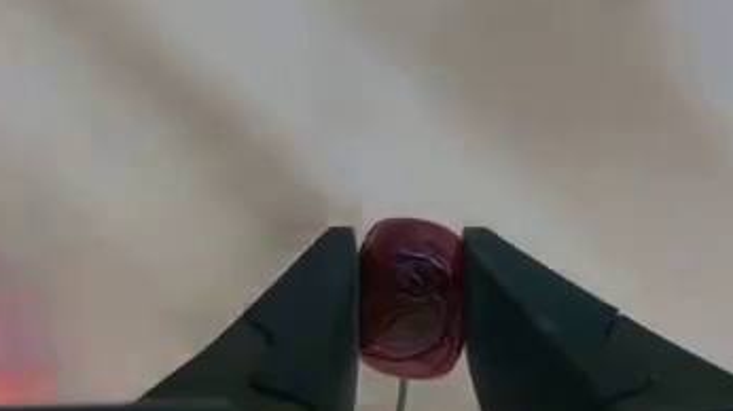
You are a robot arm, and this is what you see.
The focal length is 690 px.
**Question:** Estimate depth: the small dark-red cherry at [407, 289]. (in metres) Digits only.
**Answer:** 0.103

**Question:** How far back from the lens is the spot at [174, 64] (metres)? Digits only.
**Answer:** 0.170

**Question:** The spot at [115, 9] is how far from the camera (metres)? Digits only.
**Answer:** 0.169

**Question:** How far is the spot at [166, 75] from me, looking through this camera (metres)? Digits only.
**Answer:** 0.172

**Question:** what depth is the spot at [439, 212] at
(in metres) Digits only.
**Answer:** 0.168

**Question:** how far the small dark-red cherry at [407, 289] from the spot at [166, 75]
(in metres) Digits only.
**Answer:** 0.100

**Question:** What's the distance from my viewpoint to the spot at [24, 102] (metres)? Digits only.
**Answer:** 0.185

